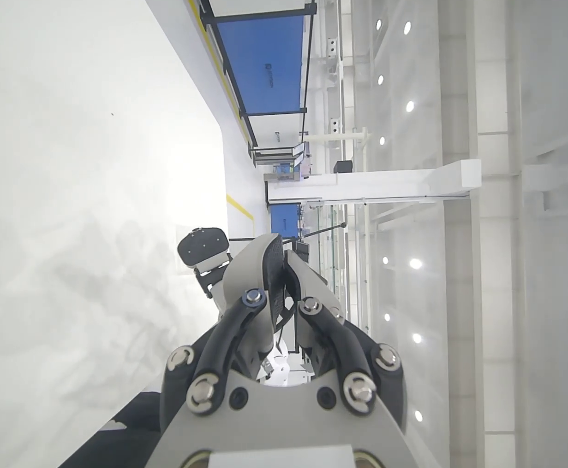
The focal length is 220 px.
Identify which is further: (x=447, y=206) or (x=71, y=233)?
(x=447, y=206)

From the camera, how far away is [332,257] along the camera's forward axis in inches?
189.45

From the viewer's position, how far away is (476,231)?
2.385 m

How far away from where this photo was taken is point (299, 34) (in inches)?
75.82

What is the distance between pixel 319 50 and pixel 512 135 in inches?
142.75

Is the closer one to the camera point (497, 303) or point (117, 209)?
point (117, 209)

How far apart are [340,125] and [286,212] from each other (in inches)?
87.87

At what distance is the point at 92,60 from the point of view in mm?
241

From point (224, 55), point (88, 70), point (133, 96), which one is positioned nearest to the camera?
point (88, 70)

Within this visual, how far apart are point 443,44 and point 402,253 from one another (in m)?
3.073

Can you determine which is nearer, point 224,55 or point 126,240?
point 126,240

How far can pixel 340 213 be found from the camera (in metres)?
4.896

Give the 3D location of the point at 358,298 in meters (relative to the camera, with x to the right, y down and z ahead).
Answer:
(1.755, 1.514, 4.790)

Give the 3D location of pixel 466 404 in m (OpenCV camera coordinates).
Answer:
(2.408, 2.234, 2.497)

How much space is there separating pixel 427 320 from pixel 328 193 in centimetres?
253.4

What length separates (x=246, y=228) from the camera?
9.920ft

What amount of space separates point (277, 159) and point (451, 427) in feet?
15.638

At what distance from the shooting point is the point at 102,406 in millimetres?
206

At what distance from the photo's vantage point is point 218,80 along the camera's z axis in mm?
2184

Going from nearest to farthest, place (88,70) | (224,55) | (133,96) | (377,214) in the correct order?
(88,70) → (133,96) → (224,55) → (377,214)

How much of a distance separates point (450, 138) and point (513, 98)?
71.6 centimetres

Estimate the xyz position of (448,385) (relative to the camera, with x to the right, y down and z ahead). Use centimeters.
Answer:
(233.0, 213.5, 274.4)

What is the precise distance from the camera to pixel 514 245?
7.473ft
